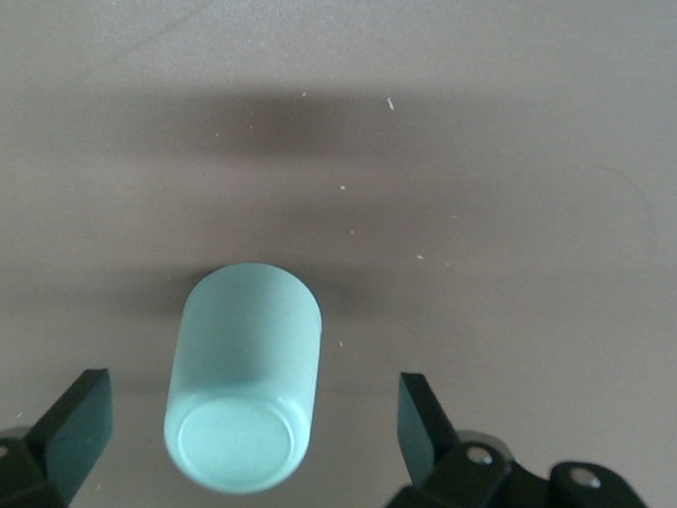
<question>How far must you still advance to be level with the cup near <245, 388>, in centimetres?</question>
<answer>1.1 cm or so.</answer>
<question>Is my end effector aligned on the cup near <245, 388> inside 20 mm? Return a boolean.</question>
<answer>True</answer>
